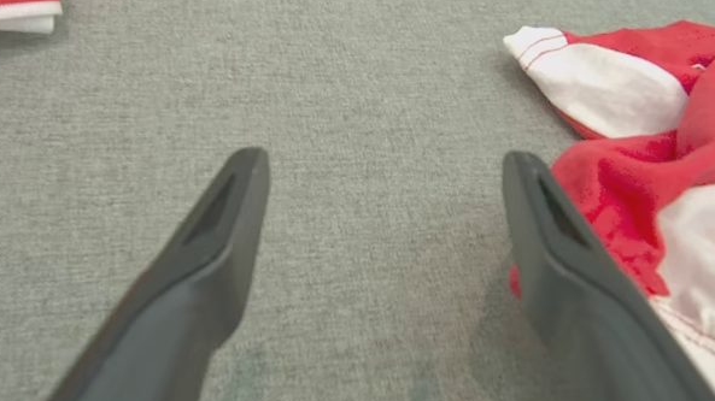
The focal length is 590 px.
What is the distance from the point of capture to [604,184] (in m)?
0.141

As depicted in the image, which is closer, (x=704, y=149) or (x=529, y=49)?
(x=704, y=149)

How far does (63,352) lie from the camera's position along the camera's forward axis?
154mm

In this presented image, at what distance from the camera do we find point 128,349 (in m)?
0.068

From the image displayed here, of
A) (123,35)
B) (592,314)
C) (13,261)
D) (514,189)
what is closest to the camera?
(592,314)

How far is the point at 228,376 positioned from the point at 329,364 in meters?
0.027

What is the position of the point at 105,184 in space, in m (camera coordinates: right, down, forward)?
(-0.076, -0.005, 0.180)

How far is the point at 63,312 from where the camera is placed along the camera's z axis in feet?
0.521

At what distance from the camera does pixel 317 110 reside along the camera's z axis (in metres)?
0.214

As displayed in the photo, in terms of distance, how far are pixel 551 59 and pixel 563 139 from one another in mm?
32

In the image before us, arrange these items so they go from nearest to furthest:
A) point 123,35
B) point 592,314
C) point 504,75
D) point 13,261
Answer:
point 592,314, point 13,261, point 123,35, point 504,75

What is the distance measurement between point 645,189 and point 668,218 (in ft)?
0.038

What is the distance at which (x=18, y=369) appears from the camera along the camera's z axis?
150 mm

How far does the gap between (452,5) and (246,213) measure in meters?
0.211

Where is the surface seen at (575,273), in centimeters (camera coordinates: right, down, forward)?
(2.9, 1.0, 8.0)

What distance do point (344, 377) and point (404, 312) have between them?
2.7 cm

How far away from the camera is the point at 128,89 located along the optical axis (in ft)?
0.661

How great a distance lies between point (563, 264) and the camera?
3.20 inches

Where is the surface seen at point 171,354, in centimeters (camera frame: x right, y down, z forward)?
(-2.1, 1.8, 7.1)

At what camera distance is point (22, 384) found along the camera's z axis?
14.8cm

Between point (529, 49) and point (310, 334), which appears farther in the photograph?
point (529, 49)

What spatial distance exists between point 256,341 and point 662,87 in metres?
0.174

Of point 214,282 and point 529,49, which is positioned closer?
point 214,282
